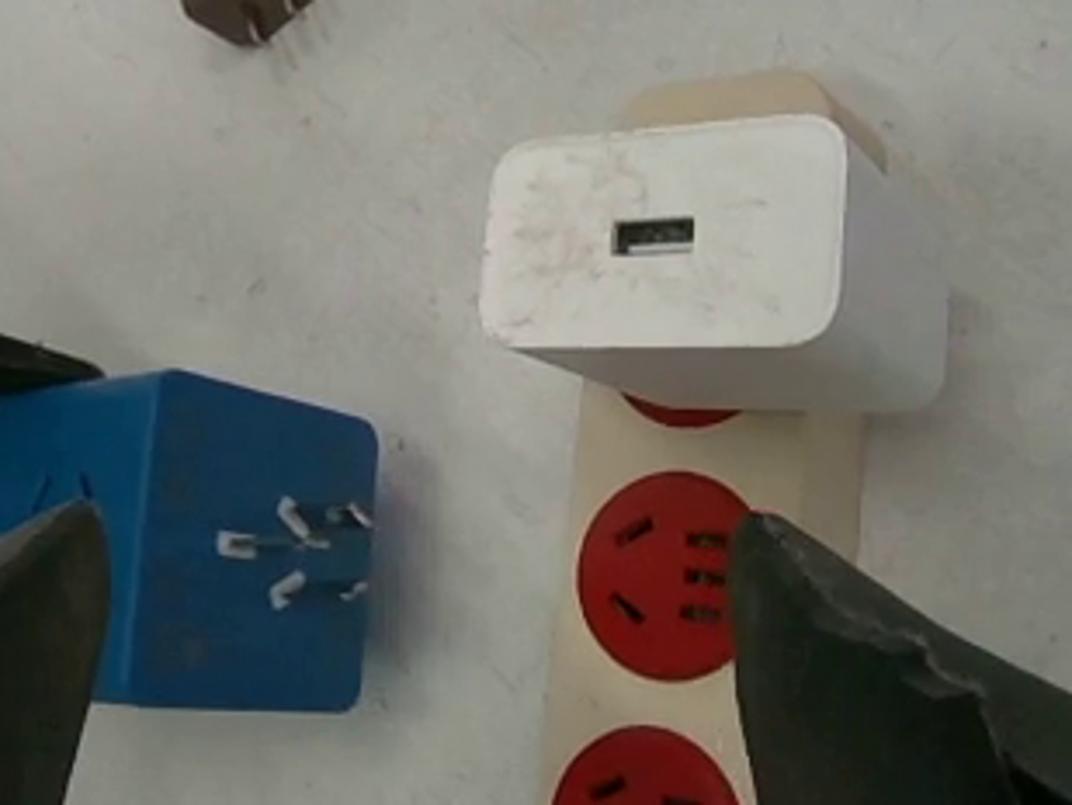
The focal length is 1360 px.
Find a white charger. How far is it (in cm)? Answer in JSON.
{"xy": [737, 261], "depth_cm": 18.0}
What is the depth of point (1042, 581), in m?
0.233
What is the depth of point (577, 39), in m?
0.311
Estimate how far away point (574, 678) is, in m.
0.248
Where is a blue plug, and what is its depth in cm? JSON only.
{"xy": [230, 490], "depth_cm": 25.0}
